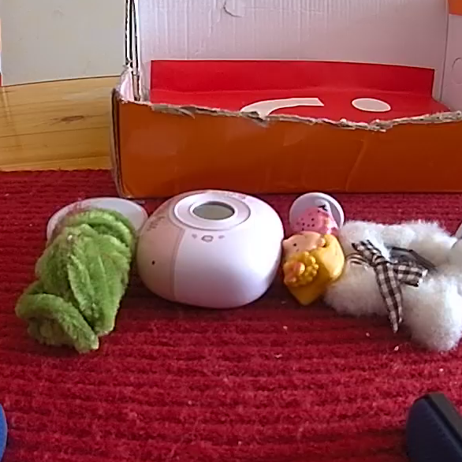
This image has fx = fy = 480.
Does nudging the yellow-and-pink figurine toward the left edge of the picture mean closing in on the white fluffy toy sideways?
no
In this frame rotated by 180 degrees, is the fuzzy green plush to the left or right of the white fluffy toy?
right
If the fuzzy green plush were pushed sideways until it fit snugly against the yellow-and-pink figurine, which way would it travel in the photo, right or left?
right
